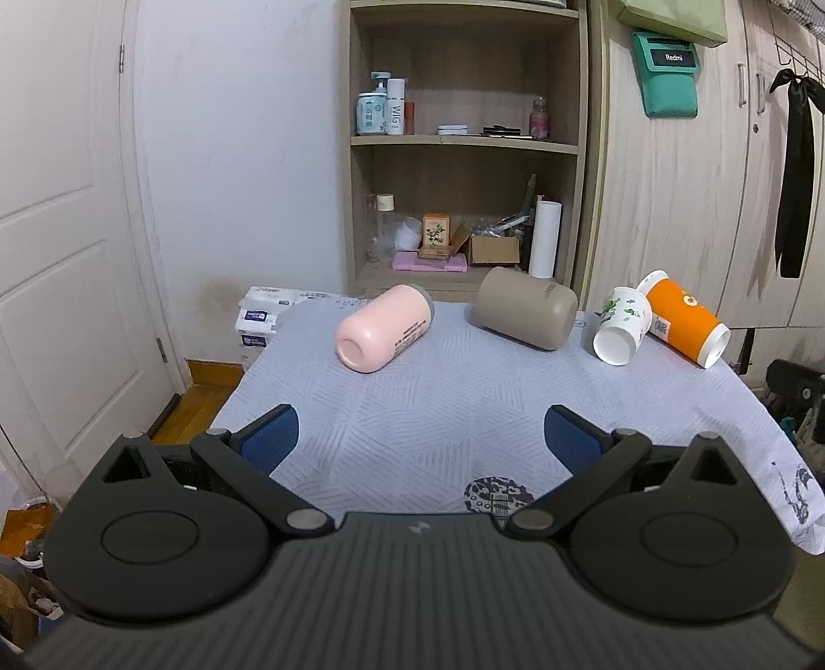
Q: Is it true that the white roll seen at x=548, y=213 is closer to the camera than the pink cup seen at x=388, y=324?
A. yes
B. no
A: B. no
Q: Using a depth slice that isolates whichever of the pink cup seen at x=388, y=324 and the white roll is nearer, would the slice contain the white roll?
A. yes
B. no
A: B. no
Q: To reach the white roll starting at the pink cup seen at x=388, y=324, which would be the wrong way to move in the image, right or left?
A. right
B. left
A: B. left
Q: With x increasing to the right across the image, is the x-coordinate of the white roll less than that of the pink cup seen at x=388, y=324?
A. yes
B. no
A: B. no
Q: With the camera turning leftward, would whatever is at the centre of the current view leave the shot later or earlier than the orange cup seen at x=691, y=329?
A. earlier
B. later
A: B. later
